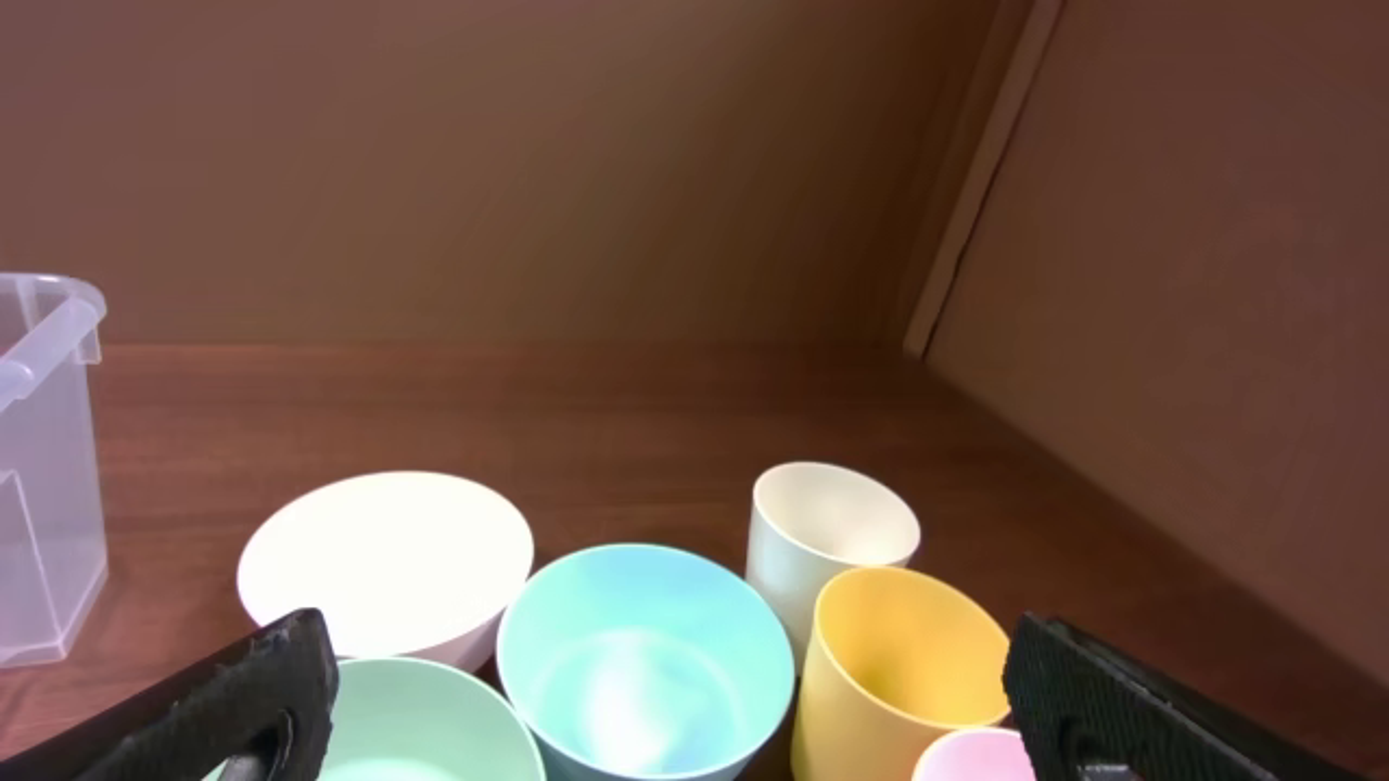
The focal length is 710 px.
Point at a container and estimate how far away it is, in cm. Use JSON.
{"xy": [46, 573], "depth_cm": 27.0}
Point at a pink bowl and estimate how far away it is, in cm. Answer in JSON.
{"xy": [990, 747], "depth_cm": 22.4}
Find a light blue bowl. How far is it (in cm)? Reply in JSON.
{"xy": [643, 649], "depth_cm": 33.7}
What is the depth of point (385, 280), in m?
0.574
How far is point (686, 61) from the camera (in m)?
0.575
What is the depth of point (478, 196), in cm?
56.8
